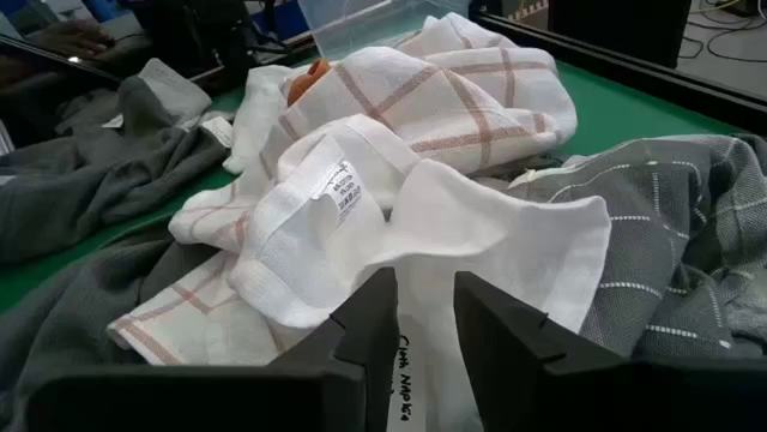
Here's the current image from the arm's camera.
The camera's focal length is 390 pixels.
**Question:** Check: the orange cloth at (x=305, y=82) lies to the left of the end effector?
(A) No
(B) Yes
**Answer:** (B)

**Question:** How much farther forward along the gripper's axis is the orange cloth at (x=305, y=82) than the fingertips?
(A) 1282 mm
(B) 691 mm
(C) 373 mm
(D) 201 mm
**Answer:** (D)

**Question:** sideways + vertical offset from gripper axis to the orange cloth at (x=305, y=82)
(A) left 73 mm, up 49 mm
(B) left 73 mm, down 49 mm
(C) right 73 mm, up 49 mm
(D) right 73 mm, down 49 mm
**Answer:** (A)

